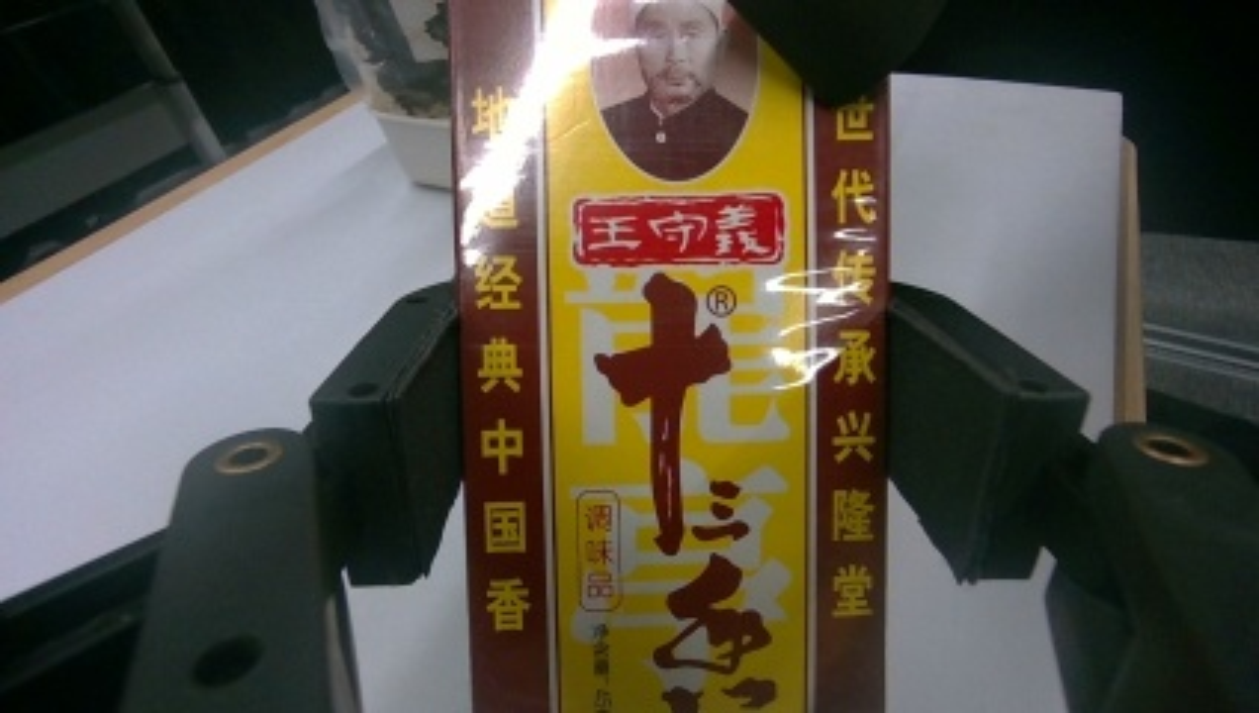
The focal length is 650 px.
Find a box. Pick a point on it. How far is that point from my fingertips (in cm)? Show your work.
Where the fingertips would meet: pixel (658, 328), depth ≈ 10.8 cm
Box: pixel (669, 197), depth ≈ 8.2 cm
Forward = object depth - fingertip depth = 8.2 - 10.8 = -2.6 cm
Right of the fingertips ≈ 0.0 cm
Down from the fingertips ≈ -1.6 cm
Total distance = √(forward² + right² + down²) = √((-2.6)² + 0.0² + (-1.6)²) = 3.1 cm
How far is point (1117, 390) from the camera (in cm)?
23.4
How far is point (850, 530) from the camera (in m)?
0.081
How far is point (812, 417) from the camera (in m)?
0.081
